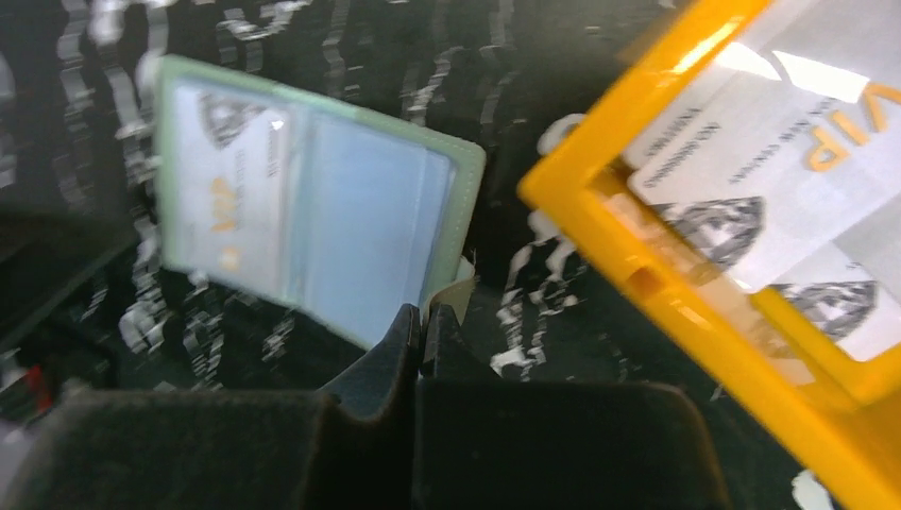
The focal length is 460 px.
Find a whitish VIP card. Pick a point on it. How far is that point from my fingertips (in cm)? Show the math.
Where the fingertips would meet: pixel (426, 314), depth ≈ 14.9 cm
Whitish VIP card: pixel (827, 286), depth ≈ 15.7 cm
Forward = object depth - fingertip depth = 15.7 - 14.9 = 0.8 cm
Right of the fingertips ≈ 13.7 cm
Down from the fingertips ≈ -0.8 cm
Straight-line distance = √(forward² + right² + down²) = √(0.8² + 13.7² + (-0.8)²) = 13.7 cm
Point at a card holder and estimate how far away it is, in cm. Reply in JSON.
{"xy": [317, 191], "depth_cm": 20.4}
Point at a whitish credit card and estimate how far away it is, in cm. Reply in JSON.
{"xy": [233, 137], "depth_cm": 20.7}
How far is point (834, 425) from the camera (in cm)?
10.8
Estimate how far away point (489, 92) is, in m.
0.173
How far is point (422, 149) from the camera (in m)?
0.185
